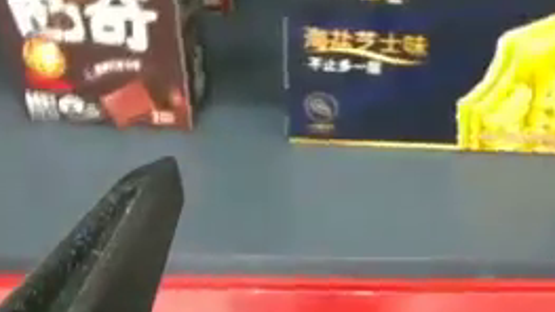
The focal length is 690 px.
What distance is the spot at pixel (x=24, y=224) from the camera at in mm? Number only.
340
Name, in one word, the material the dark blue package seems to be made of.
Cardboard
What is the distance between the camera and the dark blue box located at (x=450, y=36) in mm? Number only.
334
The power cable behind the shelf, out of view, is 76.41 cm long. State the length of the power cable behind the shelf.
76.41 cm
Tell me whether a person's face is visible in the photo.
No, there isn't one.
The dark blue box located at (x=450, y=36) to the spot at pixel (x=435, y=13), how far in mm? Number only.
14
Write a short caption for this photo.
A brown package and a dark blue package with Chinese writing stand on a grey surface with a red edge.
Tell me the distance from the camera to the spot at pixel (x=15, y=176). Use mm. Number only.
371
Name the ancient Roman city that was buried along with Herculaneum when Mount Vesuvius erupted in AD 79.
The city was Pompeii.
